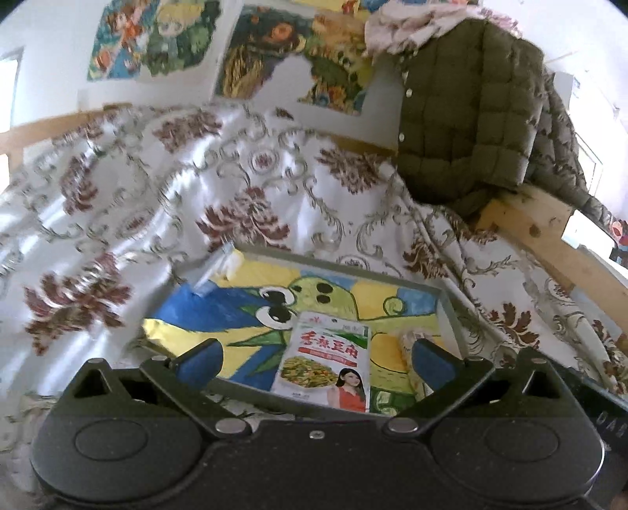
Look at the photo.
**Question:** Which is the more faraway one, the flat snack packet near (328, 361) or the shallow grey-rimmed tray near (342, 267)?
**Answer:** the shallow grey-rimmed tray

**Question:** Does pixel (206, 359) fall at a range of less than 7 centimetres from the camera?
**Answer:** no

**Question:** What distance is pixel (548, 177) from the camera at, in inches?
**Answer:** 21.3 inches

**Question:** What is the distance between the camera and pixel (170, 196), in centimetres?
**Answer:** 42.8 centimetres

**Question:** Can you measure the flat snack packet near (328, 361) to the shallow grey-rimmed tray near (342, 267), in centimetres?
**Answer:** 17.8 centimetres

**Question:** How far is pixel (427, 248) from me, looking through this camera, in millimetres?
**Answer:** 539 millimetres

